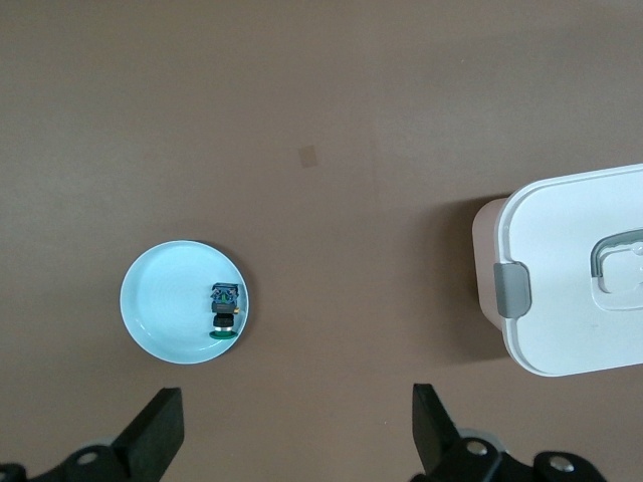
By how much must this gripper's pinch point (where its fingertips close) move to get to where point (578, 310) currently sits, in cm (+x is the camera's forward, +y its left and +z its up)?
(28.6, -30.6, -1.4)

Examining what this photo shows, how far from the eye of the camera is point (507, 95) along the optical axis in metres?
0.575

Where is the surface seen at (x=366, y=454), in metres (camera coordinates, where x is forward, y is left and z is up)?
(0.625, -0.067, -0.338)

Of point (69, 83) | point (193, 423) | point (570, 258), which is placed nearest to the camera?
point (570, 258)

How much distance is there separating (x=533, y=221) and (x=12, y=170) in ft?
2.298

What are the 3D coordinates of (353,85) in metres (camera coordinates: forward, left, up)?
(0.563, -0.041, 0.231)

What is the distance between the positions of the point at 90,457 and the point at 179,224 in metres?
0.503

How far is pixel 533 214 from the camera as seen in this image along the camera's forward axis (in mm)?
437

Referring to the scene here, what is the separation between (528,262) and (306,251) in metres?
0.297

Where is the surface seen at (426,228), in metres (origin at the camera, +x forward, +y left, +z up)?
(0.590, -0.154, 0.025)

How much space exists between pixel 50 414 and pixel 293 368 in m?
0.381

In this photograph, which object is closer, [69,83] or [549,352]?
[549,352]

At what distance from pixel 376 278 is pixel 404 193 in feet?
0.445

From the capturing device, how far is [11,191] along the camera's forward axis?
21.97 inches

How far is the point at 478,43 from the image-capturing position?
0.565m

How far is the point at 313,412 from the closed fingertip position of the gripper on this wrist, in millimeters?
493

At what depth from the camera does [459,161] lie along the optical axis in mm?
581

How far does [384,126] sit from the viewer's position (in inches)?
22.49

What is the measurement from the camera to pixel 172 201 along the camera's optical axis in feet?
1.869

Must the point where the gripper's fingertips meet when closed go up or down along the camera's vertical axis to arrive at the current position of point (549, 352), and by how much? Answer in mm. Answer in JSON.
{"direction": "down", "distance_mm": 66}

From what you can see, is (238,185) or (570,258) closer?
(570,258)

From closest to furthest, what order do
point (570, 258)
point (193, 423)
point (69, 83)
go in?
point (570, 258)
point (69, 83)
point (193, 423)

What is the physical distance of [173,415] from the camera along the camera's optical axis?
0.465 feet

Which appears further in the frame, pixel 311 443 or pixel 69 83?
pixel 311 443

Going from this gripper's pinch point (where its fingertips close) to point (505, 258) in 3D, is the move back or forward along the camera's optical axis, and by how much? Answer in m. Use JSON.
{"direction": "forward", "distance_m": 0.286}

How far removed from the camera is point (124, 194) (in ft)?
1.855

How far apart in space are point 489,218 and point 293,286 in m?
0.291
